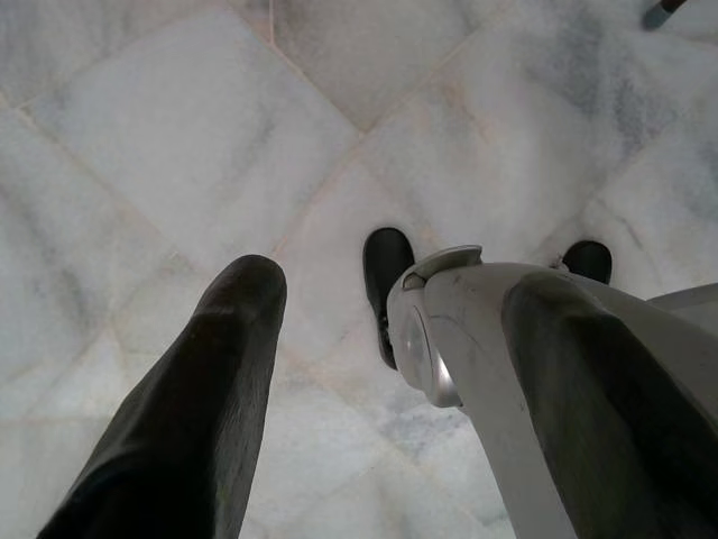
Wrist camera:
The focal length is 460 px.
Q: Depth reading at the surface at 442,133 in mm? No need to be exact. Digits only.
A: 612
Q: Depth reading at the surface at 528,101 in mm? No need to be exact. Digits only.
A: 610
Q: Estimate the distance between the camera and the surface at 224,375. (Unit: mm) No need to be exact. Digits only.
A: 61
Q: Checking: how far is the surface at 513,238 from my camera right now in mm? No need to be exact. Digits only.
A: 628
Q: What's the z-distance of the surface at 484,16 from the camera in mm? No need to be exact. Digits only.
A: 598
